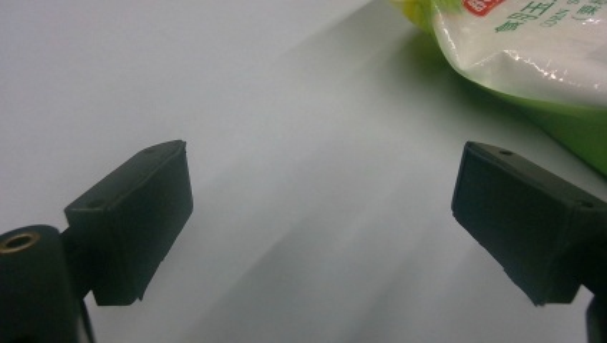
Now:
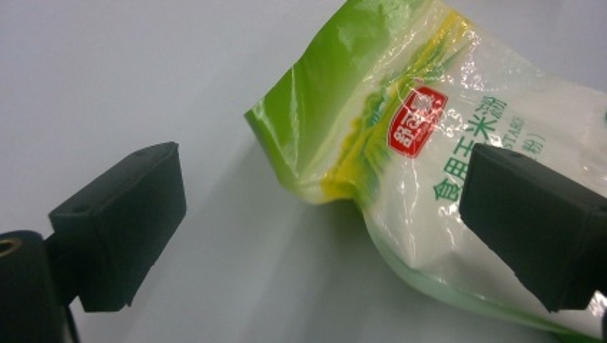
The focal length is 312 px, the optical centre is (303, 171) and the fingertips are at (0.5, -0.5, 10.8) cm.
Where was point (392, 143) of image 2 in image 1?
[466, 6]
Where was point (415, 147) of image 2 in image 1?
[485, 10]
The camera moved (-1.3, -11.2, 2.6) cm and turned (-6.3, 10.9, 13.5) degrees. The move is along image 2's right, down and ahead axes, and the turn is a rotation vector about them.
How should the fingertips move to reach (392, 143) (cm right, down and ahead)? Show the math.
Match in image 1: (466, 6)
Lens distortion: small
With the camera's turn undone = (466, 6) rotated by (6.3, -10.9, -13.5) degrees = (360, -55)
Disparity in y = -55 − 143 = -198 px
Pixels from centre = -55 − 171 = -226 px
Depth = (focal length × move down − pixels from centre × move ahead) ÷ disparity = (312 × (-11.2) − (-226) × 2.6) ÷ (-198) = (-3494.4 − (-587.6)) ÷ (-198) = -2906.8 ÷ (-198) = 14.7 cm
Right of the camera = (x − centre x) × depth ÷ focal length = (392 − 303) × 14.7 ÷ 312 = 4.2 cm
Down from the camera = (y − centre y) × depth ÷ focal length = (143 − 171) × 14.7 ÷ 312 = -1.3 cm
From the fingertips = (right, down, depth) − fingertips = (4.2, -1.3, 14.7) − (0.5, -0.5, 10.8) = (3.7, -0.8, 3.9) cm
Between the fingers? no
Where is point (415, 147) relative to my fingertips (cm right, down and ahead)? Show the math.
Match in image 1: (485, 10)
Lens distortion: small
With the camera's turn undone = (485, 10) rotated by (6.3, -10.9, -13.5) degrees = (378, -53)
Disparity in y = -53 − 147 = -200 px
Pixels from centre = -53 − 171 = -224 px
Depth = (focal length × move down − pixels from centre × move ahead) ÷ disparity = (312 × (-11.2) − (-224) × 2.6) ÷ (-200) = (-3494.4 − (-582.4)) ÷ (-200) = -2912 ÷ (-200) = 14.6 cm
Right of the camera = (x − centre x) × depth ÷ focal length = (415 − 303) × 14.6 ÷ 312 = 5.2 cm
Down from the camera = (y − centre y) × depth ÷ focal length = (147 − 171) × 14.6 ÷ 312 = -1.1 cm
From the fingertips = (right, down, depth) − fingertips = (5.2, -1.1, 14.6) − (0.5, -0.5, 10.8) = (4.7, -0.6, 3.8) cm
Between the fingers? no
